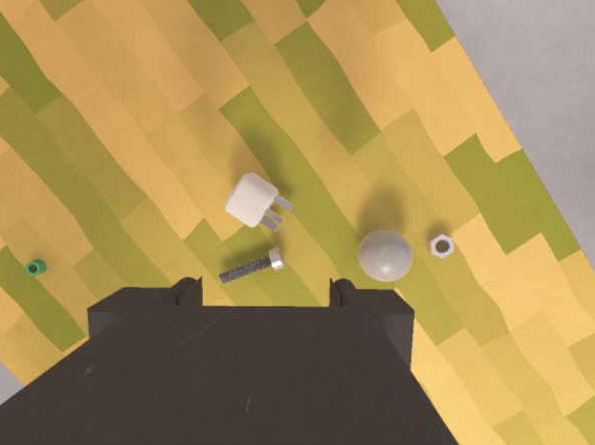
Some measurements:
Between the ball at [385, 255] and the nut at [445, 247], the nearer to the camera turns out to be the ball.
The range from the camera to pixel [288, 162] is 22.2 centimeters.
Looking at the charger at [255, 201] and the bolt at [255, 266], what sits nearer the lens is the charger.
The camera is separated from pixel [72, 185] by 22.6 centimeters.
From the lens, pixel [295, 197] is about 22.7 centimeters away.
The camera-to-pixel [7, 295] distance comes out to 24.4 centimeters.
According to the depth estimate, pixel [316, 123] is 21.6 centimeters from the camera.
